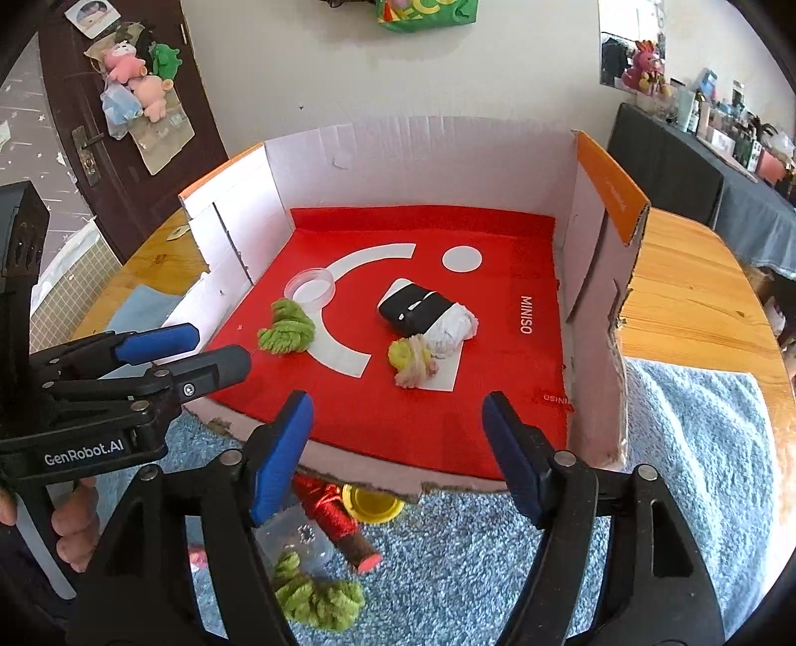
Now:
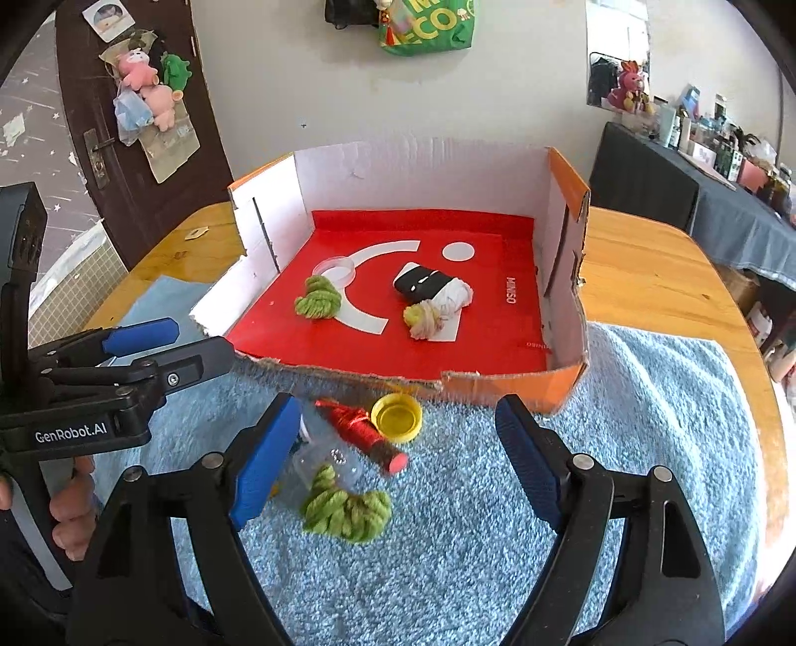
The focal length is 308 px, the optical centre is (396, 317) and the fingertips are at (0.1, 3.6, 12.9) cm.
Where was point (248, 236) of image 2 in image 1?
[210, 248]
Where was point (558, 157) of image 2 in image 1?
[591, 144]
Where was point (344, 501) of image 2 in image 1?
[309, 596]
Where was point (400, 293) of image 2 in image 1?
[386, 321]
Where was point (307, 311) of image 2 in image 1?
[271, 347]
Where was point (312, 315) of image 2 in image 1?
[278, 351]
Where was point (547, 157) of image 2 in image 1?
[574, 143]
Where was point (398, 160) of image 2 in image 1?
[388, 146]
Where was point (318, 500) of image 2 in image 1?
[279, 593]
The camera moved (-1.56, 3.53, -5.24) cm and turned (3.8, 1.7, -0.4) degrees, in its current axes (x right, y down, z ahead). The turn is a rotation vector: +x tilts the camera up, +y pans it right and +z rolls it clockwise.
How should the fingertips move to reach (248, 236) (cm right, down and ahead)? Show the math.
Same point in image 1: (210, 248)
Lens distortion: too large to triangulate
Depth ≈ 26.5 cm
Right of the camera ≈ -14.2 cm
Down from the camera ≈ -7.9 cm
Offset = (right, down, depth) − fingertips = (-14.2, -7.9, 26.5) − (0.1, 3.6, 12.9) = (-14.3, -11.5, 13.6) cm
Between the fingers? no
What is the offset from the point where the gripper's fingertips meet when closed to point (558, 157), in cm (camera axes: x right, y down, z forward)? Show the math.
Same point in image 1: (591, 144)
Lens distortion: significant, but it mostly cancels in the depth
Corrected for the turn = (591, 144) rotated by (-3.8, -1.7, 0.4) degrees = (573, 174)
Shift in y = 174 − 157 = 17 px
Pixels from centre = 174 − 317 = -143 px
Depth = (focal length × move down − pixels from centre × move ahead) ÷ shift = (308 × 3.53 − (-143) × (-5.24)) ÷ 17 = (1087.24 − 749.32) ÷ 17 = 337.92 ÷ 17 = 19.9 cm
Right of the camera ≈ 13.2 cm
Down from the camera ≈ -13.0 cm
Offset = (right, down, depth) − fingertips = (13.2, -13.0, 19.9) − (0.1, 3.6, 12.9) = (13.1, -16.6, 7.0) cm
Between the fingers? no
